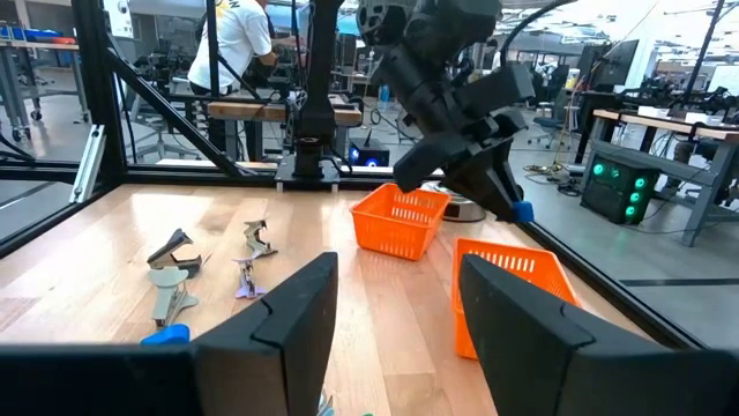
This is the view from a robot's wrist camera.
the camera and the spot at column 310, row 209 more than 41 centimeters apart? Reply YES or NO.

YES

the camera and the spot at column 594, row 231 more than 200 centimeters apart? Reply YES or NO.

YES

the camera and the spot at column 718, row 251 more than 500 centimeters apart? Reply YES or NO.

NO

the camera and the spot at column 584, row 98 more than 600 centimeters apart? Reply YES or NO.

NO

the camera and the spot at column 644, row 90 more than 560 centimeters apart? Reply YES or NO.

NO

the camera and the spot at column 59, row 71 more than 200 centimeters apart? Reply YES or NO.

YES

